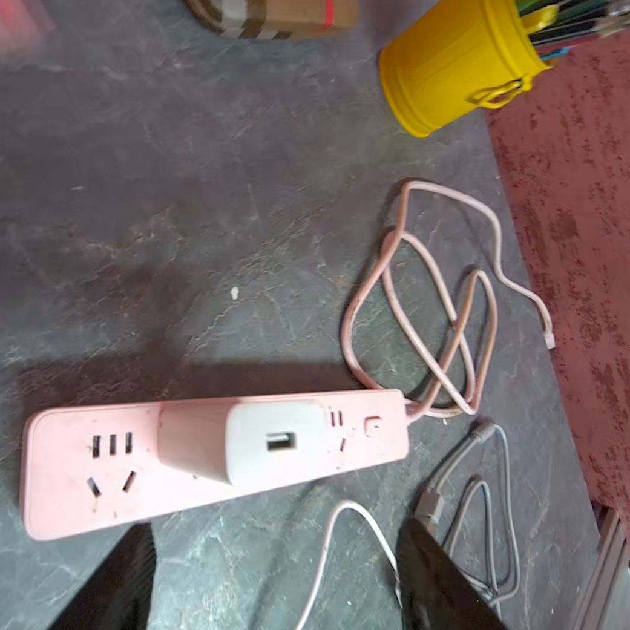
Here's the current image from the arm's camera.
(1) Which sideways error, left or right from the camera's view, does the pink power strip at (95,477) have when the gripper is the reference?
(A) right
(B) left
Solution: (B) left
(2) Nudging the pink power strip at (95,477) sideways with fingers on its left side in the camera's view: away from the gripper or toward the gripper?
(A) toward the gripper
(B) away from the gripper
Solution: (A) toward the gripper
